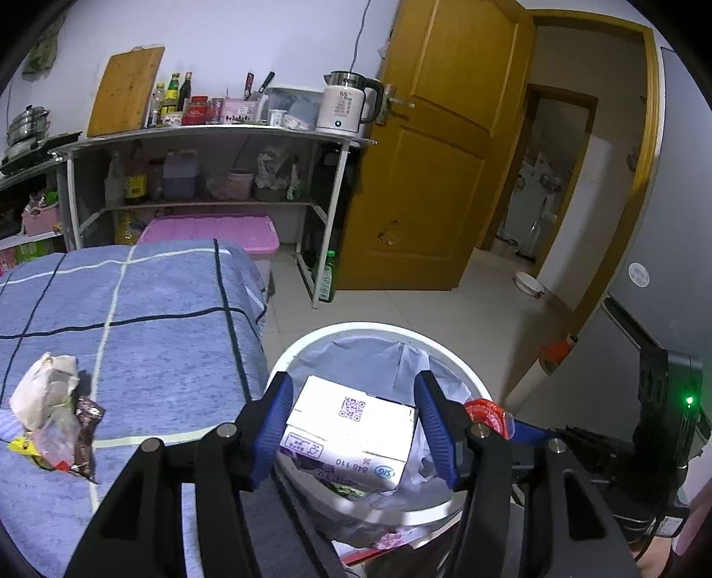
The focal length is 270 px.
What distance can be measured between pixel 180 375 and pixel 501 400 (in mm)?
1058

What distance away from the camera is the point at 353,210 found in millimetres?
1031

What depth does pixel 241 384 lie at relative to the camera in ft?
0.712

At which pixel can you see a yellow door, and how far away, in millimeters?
[441, 147], 985 millimeters

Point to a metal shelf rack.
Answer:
(214, 134)

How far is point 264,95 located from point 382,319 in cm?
110.4

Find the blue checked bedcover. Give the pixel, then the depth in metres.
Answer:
[156,320], 0.246 metres

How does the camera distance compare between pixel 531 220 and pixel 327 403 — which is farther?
pixel 531 220

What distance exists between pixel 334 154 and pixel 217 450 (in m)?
1.199

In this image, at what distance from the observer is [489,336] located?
48.99 inches

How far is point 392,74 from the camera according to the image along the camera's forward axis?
73.0cm

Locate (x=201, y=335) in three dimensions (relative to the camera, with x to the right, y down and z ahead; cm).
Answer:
(-15.4, 3.2, 24.8)

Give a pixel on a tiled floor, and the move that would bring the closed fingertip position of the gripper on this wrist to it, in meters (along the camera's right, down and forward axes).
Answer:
(401, 307), offset (0.230, -0.022, 1.141)

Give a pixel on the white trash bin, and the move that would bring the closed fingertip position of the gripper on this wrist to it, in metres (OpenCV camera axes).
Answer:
(393, 352), offset (0.051, 0.023, 0.197)

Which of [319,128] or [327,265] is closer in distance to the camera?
[319,128]

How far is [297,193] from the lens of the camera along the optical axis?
1.066 metres

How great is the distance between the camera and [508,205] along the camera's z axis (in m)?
2.328

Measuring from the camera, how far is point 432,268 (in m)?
1.394

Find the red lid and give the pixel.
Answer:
(487, 414)

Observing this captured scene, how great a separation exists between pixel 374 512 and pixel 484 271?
215.5 centimetres

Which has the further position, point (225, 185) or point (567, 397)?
point (225, 185)

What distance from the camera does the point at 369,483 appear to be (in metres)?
0.087

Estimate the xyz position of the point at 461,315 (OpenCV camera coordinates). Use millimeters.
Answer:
(564, 58, 1336)
